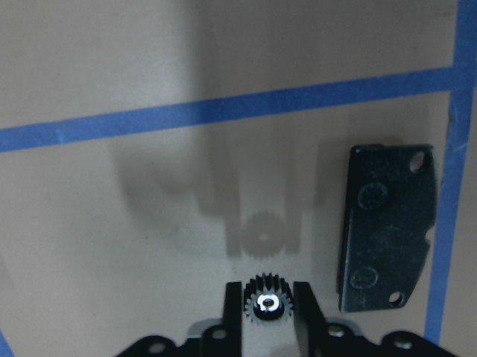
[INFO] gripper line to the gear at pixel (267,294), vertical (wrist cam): Up 0.007 meters.
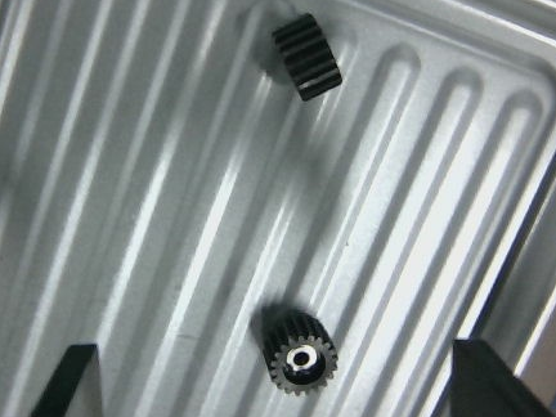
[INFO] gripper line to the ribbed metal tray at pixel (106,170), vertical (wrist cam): Up 0.047 meters.
